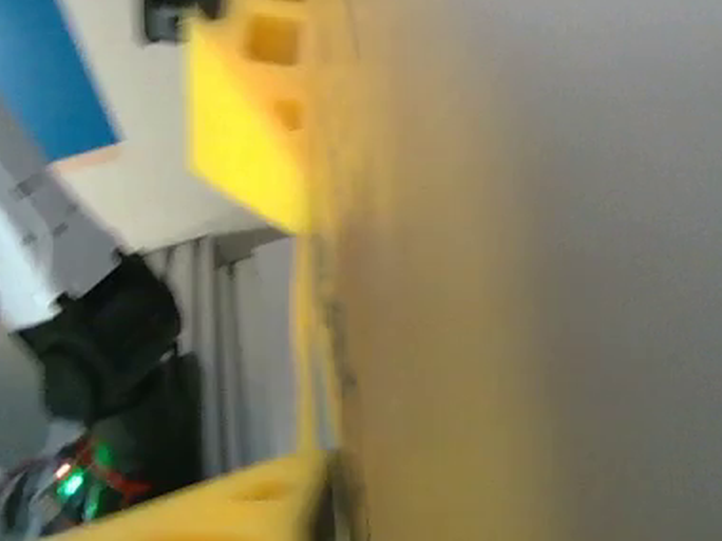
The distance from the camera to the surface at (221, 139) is 13.4 centimeters.
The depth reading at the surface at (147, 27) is 18.9 centimeters.
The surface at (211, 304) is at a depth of 69.7 centimeters.
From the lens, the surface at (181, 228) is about 80.4 centimeters away.
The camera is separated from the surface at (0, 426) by 63.8 centimeters.
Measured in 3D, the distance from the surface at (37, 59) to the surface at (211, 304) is 27.4 centimeters.
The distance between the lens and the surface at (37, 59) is 68.4 centimeters.
